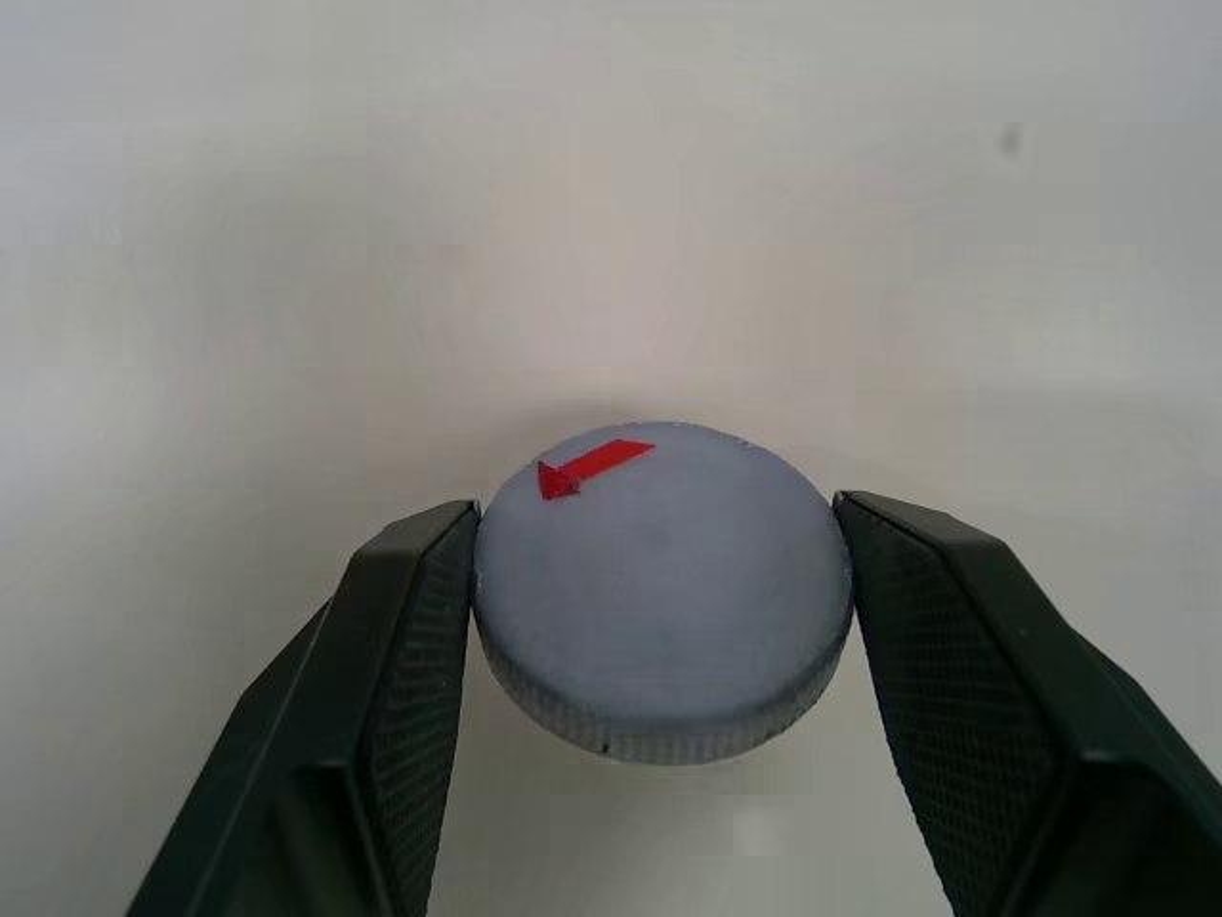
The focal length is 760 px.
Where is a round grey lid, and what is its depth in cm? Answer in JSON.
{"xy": [665, 589], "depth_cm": 8.6}
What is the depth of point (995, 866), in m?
0.063
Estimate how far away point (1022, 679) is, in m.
0.060
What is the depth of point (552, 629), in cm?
8.4
